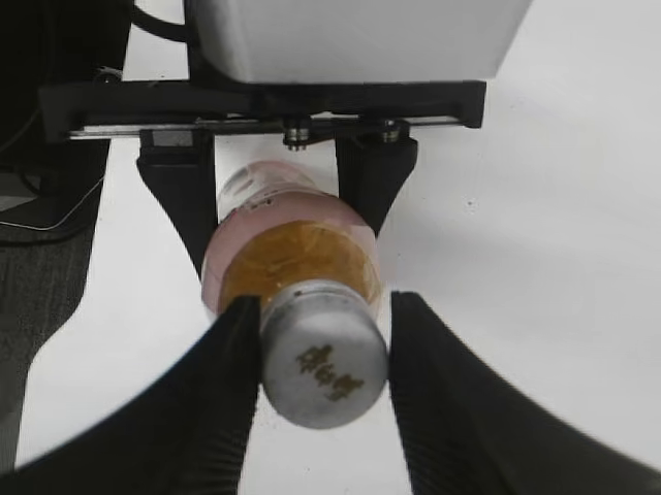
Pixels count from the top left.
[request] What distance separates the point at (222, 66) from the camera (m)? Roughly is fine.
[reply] 0.10 meters
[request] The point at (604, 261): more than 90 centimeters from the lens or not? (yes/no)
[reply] no
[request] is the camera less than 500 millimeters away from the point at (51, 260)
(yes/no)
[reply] no
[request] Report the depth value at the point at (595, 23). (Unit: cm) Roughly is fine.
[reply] 32 centimeters
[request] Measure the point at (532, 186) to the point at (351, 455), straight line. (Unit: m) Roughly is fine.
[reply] 0.23 meters
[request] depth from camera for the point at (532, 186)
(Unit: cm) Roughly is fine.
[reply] 33 centimeters
